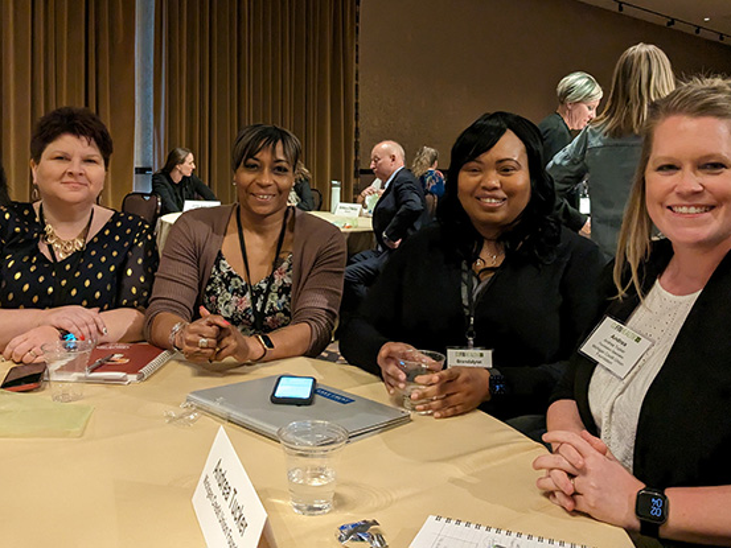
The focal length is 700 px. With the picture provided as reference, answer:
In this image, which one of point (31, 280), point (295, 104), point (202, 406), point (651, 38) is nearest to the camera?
point (202, 406)

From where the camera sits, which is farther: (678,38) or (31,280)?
(678,38)

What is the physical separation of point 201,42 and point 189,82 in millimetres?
441

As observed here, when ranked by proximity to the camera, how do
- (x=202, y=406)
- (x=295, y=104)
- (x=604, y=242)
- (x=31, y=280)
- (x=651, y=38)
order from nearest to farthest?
(x=202, y=406)
(x=31, y=280)
(x=604, y=242)
(x=295, y=104)
(x=651, y=38)

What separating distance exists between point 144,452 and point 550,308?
1.08 meters

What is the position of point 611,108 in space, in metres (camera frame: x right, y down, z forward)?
(1.05, -0.70, 2.96)

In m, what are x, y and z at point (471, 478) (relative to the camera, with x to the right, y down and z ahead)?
(0.17, 0.32, 1.09)

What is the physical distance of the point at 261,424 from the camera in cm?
126

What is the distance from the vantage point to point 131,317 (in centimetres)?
203

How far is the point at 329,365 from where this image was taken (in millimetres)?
1755

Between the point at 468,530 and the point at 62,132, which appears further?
the point at 62,132

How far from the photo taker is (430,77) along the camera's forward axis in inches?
365

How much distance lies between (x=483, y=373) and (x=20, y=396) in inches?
37.1

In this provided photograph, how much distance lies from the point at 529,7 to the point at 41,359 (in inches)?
394

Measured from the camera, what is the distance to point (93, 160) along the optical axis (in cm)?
218

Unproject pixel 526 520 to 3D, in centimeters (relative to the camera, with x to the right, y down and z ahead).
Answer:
(22, 34, 96)

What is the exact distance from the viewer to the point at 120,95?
708 cm

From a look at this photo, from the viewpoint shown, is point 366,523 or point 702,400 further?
point 702,400

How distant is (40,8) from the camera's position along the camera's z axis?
21.1 ft

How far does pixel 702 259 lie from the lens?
48.6 inches

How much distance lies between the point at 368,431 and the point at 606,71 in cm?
1151

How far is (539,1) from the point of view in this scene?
1035 cm

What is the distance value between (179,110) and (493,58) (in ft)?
15.5
